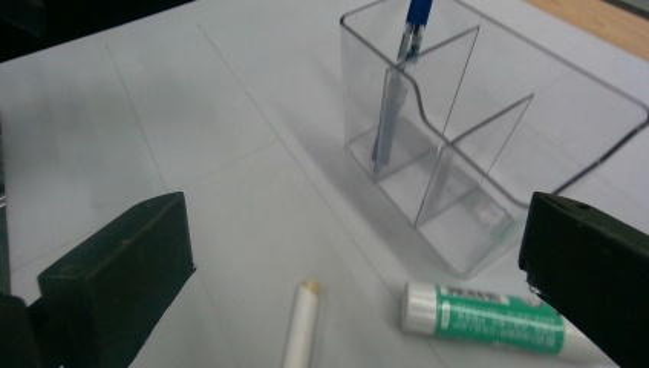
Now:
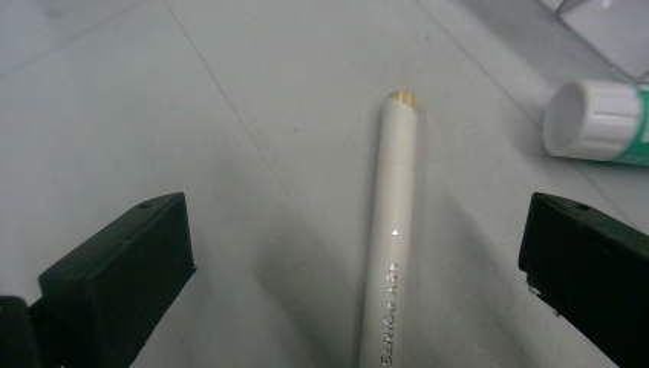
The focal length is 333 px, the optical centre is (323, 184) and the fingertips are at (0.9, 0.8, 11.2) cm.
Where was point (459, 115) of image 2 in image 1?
[350, 294]
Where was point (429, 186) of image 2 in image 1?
[325, 346]
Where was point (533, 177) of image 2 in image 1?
[395, 343]
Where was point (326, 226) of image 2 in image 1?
out of view
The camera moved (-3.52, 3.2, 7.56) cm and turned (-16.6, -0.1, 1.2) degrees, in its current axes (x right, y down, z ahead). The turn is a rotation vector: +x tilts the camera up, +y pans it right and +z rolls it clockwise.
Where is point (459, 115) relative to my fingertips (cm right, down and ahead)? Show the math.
Match in image 1: (350, 294)
Lens distortion: small
Corrected for the turn = (350, 294) rotated by (16.6, 0.1, -1.2) degrees = (350, 193)
Disparity in x = 350 - 459 = -109 px
Pixels from centre = 350 - 323 = 27 px
Depth = (focal length · move right - pixels from centre · move ahead) / disparity = (333 · (-3.52) - 27 · 7.56) / (-109) = (-1172.16 - 204.12) / (-109) = -1376.28 / (-109) = 12.6 cm
Right of the camera = (x - centre x) · depth / focal length = (459 - 323) · 12.6 / 333 = 5.1 cm
Down from the camera = (y - centre y) · depth / focal length = (115 - 184) · 12.6 / 333 = -2.6 cm
From the fingertips = (right, down, depth) - fingertips = (5.1, -2.6, 12.6) - (0.9, 0.8, 11.2) = (4.2, -3.4, 1.4) cm
Between the fingers? no
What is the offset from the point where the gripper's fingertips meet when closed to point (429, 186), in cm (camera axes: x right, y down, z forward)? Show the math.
Match in image 1: (325, 346)
Lens distortion: small
Corrected for the turn = (325, 346) rotated by (16.6, 0.1, -1.2) degrees = (328, 239)
Disparity in x = 328 - 429 = -101 px
Pixels from centre = 328 - 323 = 5 px
Depth = (focal length · move right - pixels from centre · move ahead) / disparity = (333 · (-3.52) - 5 · 7.56) / (-101) = (-1172.16 - 37.8) / (-101) = -1209.96 / (-101) = 12.0 cm
Right of the camera = (x - centre x) · depth / focal length = (429 - 323) · 12.0 / 333 = 3.8 cm
Down from the camera = (y - centre y) · depth / focal length = (186 - 184) · 12.0 / 333 = 0.1 cm
From the fingertips = (right, down, depth) - fingertips = (3.8, 0.1, 12.0) - (0.9, 0.8, 11.2) = (2.9, -0.7, 0.8) cm
Between the fingers? maybe
